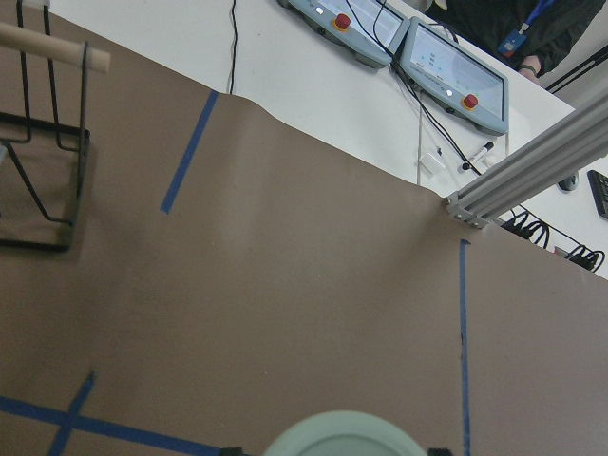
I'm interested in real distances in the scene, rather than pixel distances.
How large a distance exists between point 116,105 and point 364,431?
1.400 feet

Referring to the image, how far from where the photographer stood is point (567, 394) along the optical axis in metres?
0.602

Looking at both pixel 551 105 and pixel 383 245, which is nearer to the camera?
pixel 383 245

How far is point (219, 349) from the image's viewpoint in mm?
417

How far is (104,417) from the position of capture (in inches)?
13.83

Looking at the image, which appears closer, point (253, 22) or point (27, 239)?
point (27, 239)

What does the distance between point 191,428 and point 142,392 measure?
0.171ft

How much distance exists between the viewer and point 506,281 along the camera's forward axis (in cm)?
64.8

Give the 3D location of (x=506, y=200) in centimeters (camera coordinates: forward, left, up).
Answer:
(60.1, -27.5, 4.0)

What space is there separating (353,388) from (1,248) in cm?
35.3

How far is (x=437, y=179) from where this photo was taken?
2.806 feet

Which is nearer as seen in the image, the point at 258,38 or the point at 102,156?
the point at 102,156

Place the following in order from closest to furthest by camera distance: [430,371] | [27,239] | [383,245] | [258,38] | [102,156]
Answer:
[27,239] < [102,156] < [430,371] < [383,245] < [258,38]

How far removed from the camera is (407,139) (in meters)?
0.873

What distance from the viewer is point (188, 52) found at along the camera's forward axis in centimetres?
71.1

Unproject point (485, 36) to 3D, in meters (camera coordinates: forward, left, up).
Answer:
(1.390, -0.572, 0.612)

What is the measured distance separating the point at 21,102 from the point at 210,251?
0.776 ft

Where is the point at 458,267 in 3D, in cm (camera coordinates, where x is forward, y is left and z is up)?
(61.5, -21.4, -5.1)

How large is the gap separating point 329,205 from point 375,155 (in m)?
0.292

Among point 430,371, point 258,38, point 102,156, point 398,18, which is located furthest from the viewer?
point 398,18

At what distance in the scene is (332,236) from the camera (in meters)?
0.539

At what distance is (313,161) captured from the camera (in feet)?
1.900

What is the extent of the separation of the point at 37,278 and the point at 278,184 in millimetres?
272
